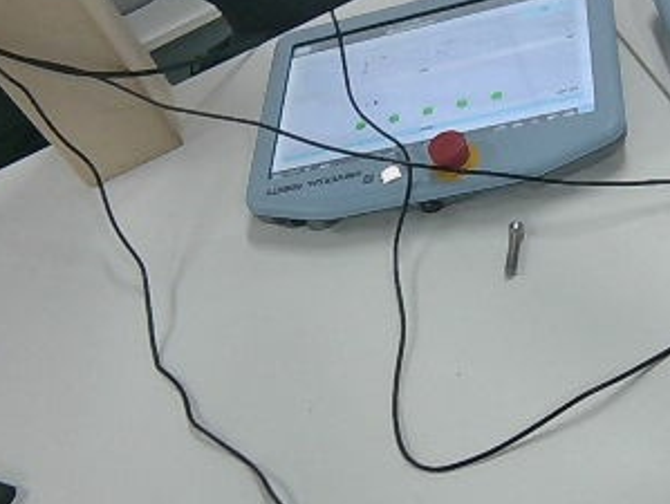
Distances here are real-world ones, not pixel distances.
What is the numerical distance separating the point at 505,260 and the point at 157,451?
27.4 centimetres

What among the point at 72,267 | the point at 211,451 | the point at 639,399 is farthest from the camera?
the point at 72,267

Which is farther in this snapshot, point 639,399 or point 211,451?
point 211,451

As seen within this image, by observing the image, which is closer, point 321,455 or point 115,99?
point 321,455

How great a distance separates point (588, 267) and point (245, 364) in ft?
0.830

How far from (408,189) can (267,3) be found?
0.431 meters

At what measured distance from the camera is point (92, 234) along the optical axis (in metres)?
0.916

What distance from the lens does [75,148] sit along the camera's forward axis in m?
0.926

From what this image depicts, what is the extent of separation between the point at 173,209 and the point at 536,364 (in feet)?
1.214

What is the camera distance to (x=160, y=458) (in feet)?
2.400

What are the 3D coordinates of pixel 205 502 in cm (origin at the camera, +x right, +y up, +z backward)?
(-8.4, -16.4, -69.3)

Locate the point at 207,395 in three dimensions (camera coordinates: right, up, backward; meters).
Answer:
(-0.089, -0.102, -0.752)

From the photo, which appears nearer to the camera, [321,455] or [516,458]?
[516,458]

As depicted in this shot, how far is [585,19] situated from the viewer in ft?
2.614

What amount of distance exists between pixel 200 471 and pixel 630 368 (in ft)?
0.964

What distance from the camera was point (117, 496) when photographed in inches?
28.55

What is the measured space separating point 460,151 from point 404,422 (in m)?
0.198

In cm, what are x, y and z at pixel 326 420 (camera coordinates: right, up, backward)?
(-0.6, -11.2, -69.6)

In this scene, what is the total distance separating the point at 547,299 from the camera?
2.248ft

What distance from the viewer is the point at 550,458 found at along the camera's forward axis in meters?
0.611

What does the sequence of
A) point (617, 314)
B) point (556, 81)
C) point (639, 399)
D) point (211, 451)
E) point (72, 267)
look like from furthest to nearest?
1. point (72, 267)
2. point (556, 81)
3. point (211, 451)
4. point (617, 314)
5. point (639, 399)

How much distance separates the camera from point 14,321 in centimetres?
88.4

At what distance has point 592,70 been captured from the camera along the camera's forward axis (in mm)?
758
